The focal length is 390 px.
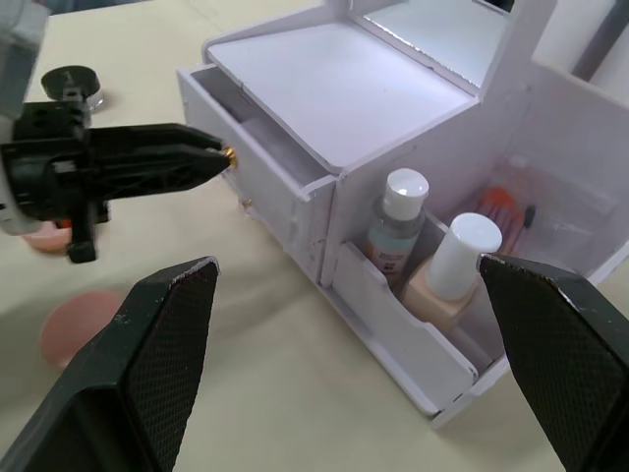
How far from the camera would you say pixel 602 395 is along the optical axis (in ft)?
0.198

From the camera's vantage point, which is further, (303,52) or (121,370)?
(303,52)

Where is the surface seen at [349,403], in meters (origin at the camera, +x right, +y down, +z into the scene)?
(0.022, 0.113, 0.251)

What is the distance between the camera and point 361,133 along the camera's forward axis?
8.88 inches

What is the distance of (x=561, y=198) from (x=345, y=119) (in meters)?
0.180

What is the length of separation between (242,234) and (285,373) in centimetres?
12.3

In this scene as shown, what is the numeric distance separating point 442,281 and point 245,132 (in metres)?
0.149

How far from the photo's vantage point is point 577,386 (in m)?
0.066

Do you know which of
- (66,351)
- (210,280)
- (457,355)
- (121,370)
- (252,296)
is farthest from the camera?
(252,296)

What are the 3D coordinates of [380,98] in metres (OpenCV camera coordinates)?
(0.043, -0.086, 0.251)

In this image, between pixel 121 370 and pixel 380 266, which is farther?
pixel 380 266

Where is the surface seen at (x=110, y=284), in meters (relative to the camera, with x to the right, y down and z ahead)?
(-0.154, 0.040, 0.289)

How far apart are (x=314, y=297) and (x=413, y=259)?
0.278 ft

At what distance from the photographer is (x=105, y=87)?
0.452 metres

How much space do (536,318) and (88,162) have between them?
20.0 centimetres

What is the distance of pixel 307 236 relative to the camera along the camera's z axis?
0.237 meters

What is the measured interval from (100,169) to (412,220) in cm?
16.8

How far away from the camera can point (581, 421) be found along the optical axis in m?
0.065

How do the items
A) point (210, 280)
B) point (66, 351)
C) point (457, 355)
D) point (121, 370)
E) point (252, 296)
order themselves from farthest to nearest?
point (252, 296) > point (66, 351) > point (457, 355) > point (210, 280) > point (121, 370)

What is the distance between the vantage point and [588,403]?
0.063 meters

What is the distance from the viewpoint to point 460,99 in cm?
25.1

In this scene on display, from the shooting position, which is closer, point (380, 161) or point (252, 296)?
point (380, 161)

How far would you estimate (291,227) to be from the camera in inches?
9.53
